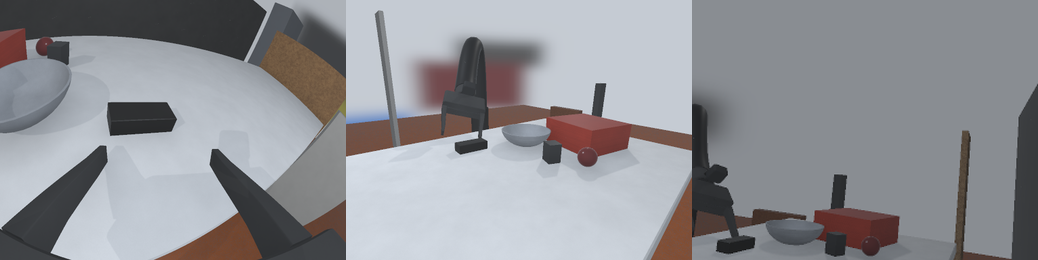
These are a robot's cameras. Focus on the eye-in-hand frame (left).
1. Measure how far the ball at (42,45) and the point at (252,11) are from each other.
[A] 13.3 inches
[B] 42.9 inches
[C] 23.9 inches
B
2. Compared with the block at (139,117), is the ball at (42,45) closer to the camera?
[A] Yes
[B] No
B
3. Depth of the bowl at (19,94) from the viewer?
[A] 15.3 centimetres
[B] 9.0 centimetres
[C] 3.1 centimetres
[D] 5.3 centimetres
A
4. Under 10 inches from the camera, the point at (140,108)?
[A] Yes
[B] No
A
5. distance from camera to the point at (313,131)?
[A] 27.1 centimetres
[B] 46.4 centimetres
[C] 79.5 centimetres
B
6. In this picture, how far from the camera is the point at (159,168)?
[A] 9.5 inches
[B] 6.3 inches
B
